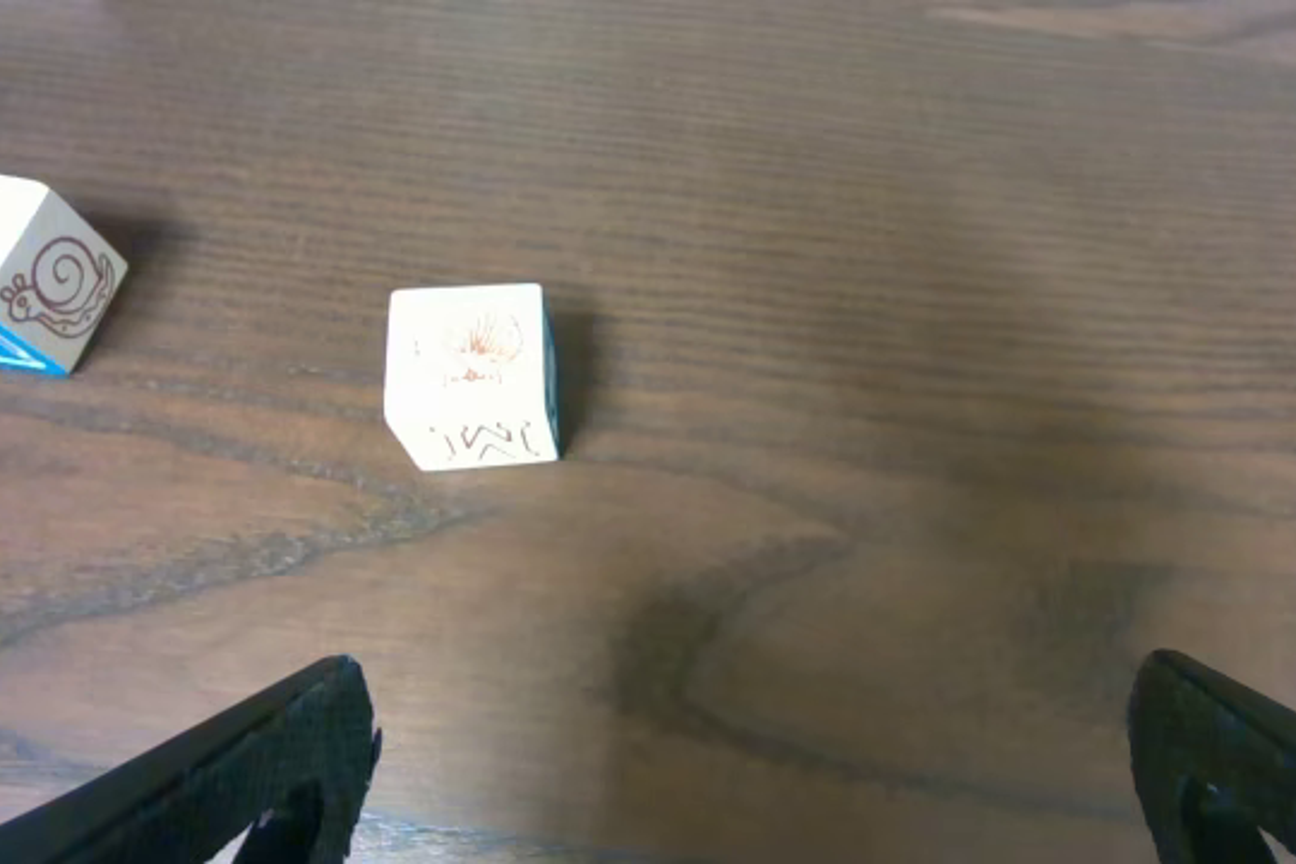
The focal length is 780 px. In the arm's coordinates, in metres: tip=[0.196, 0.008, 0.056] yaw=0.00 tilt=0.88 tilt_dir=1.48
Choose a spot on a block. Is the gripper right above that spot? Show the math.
Block: pixel (51, 267)
Where the gripper would land: (704, 748)
Error right in the image ~ -0.139 m
Error up in the image ~ 0.089 m
Image right, in the arm's axes = (cos(yaw), sin(yaw)) = (cos(0.00), sin(0.00)) = (1.000, 0.000)
Image up, in the arm's axes = (-sin(yaw), cos(yaw)) = (0.000, 1.000)
Move = error right * image right + error up * image up = -0.139 * (1.000, 0.000) + 0.089 * (0.000, 1.000) = (-0.139, 0.089) m
Goal = tip + move = (0.196, 0.008) + (-0.139, 0.089) = (0.057, 0.097) m
Length of the move = sqrt((-0.139)**2 + 0.089**2) = 0.165 m
Lined up (within 0.02 m)? 0.165 >= 0.02, so no
